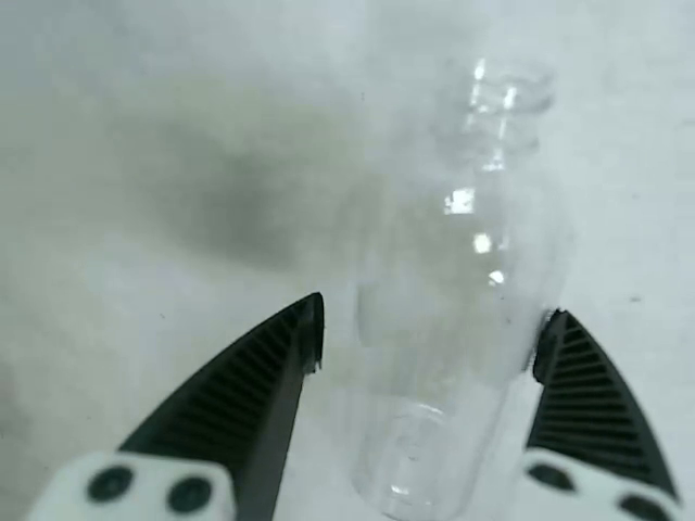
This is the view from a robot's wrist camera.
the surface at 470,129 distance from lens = 11 cm.
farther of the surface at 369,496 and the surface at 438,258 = The surface at 369,496.
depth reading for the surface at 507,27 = 10 cm.
